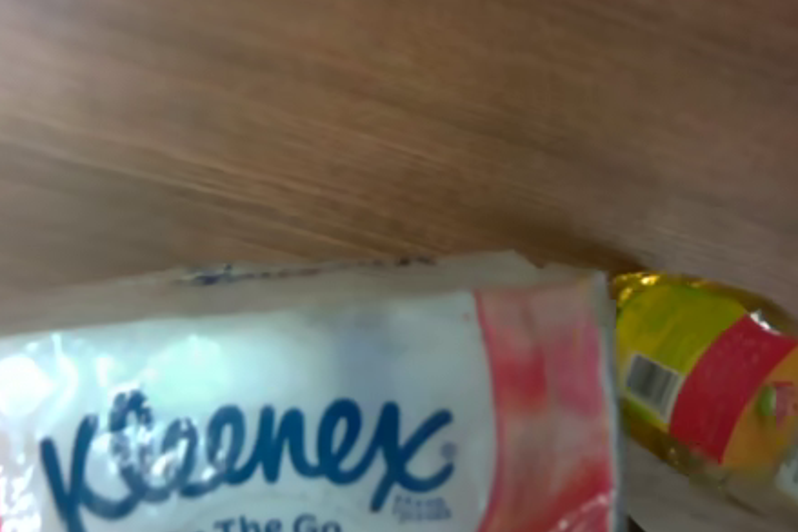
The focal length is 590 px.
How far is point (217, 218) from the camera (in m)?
0.24
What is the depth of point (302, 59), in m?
0.23
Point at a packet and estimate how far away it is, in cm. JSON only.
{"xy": [260, 449], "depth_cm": 4.5}
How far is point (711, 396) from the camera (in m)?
0.18
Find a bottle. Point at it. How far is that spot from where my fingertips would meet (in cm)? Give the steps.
Where the fingertips would meet: pixel (335, 516), depth ≈ 9.5 cm
Bottle: pixel (769, 398), depth ≈ 15.8 cm
Forward = object depth - fingertip depth = 15.8 - 9.5 = 6.3 cm
Right of the fingertips ≈ 11.7 cm
Down from the fingertips ≈ -0.9 cm
Straight-line distance = sqrt(forward^2 + right^2 + down^2) = sqrt(6.3^2 + 11.7^2 + (-0.9)^2) = 13.3 cm
